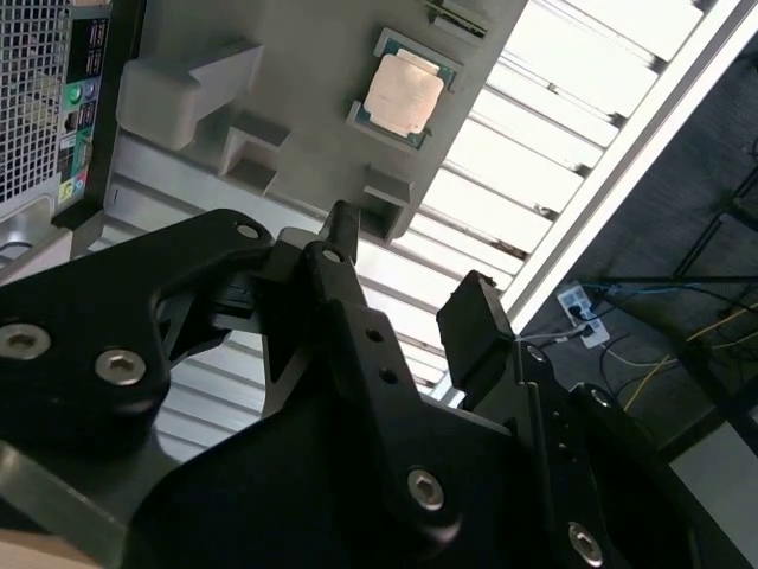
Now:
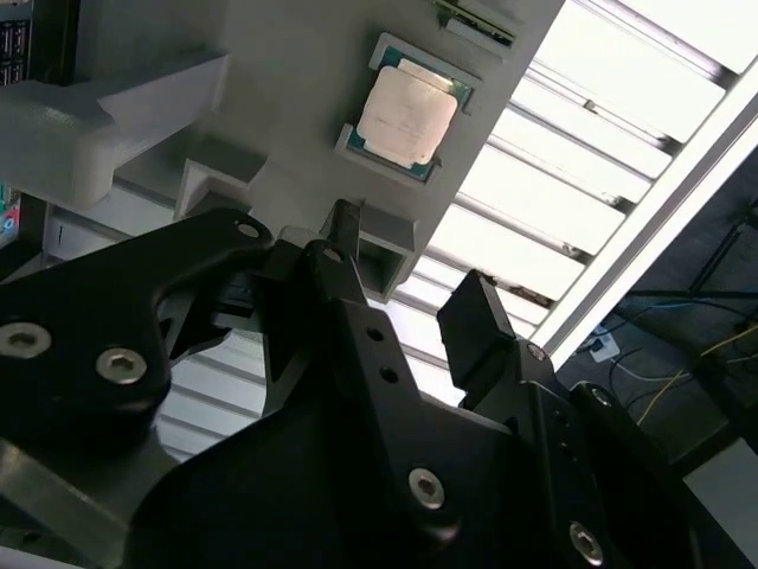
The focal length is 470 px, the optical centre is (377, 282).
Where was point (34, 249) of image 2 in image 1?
[97, 206]
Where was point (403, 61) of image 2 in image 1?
[400, 50]
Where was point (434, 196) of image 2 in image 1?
[425, 160]
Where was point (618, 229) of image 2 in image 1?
[578, 190]
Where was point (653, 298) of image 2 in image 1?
[639, 284]
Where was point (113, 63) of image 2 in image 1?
[169, 52]
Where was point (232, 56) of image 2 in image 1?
[266, 46]
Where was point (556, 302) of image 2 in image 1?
[529, 255]
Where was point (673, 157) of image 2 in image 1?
[619, 129]
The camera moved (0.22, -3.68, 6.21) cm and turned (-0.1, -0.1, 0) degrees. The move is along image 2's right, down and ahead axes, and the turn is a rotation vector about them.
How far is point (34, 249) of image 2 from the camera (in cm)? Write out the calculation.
In image 1: (97, 206)
Lens distortion: small
Corrected for the turn = (97, 206) rotated by (0.1, 0.1, 0) degrees = (98, 205)
Disparity in x = 98 - 34 = 64 px
Pixels from centre = 98 - 377 = -279 px
Depth = (focal length * move right - pixels from centre * move ahead) / disparity = (470 * 0.22 - (-279) * 6.21) / 64 = (103.4 - (-1732.59)) / 64 = 1835.99 / 64 = 28.7 cm
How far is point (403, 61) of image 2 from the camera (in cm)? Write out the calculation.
In image 1: (400, 50)
Lens distortion: small
Corrected for the turn = (400, 50) rotated by (0.1, 0.1, 0) degrees = (401, 49)
Disparity in y = 49 - 61 = -12 px
Pixels from centre = 49 - 282 = -233 px
Depth = (focal length * move down - pixels from centre * move ahead) / disparity = (470 * (-3.68) - (-233) * 6.21) / (-12) = (-1729.6 - (-1446.93)) / (-12) = -282.67 / (-12) = 23.6 cm
